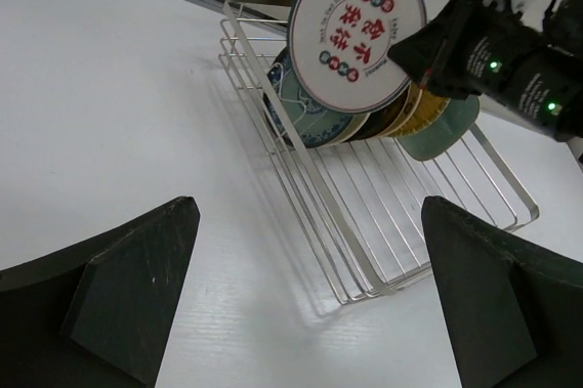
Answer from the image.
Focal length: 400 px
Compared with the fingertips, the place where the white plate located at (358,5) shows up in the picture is higher.
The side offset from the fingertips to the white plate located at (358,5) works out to 4.5 cm right.
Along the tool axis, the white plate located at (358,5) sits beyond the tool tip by 32.4 cm.
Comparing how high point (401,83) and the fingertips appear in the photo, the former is higher.
